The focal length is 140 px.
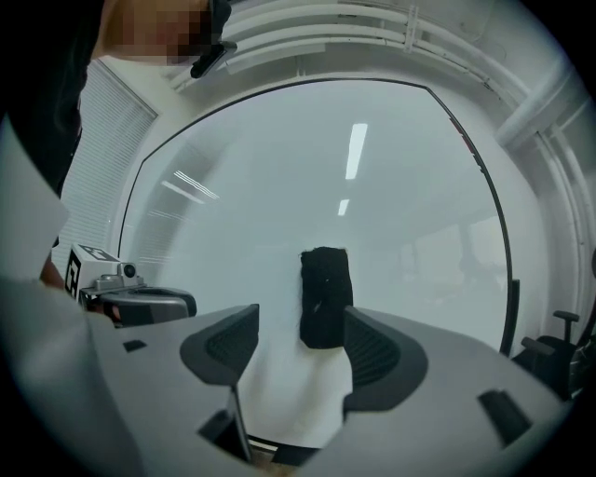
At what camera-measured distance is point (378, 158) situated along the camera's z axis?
0.211 metres

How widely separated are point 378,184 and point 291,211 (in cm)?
14.4

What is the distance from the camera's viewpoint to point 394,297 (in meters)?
0.164

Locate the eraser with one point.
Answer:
(326, 295)

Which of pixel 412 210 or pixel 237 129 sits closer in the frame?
pixel 412 210

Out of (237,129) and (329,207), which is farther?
(237,129)

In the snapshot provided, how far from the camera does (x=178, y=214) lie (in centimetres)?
26.9

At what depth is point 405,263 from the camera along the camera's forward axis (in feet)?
0.556

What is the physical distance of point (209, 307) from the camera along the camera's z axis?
208 millimetres

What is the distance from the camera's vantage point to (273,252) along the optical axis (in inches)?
8.21

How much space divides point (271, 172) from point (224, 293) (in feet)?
0.737

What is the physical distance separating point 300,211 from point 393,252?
5.84 inches

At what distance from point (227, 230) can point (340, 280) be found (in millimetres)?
199

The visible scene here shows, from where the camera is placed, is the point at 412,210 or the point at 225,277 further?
the point at 225,277

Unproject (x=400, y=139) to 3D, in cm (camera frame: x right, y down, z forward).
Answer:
(20.7, -20.0, 21.5)

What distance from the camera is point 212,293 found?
0.700ft

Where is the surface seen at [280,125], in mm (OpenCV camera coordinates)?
(-41, -250, 264)

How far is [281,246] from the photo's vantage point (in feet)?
0.682

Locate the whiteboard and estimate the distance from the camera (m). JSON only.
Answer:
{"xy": [409, 187], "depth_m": 0.188}
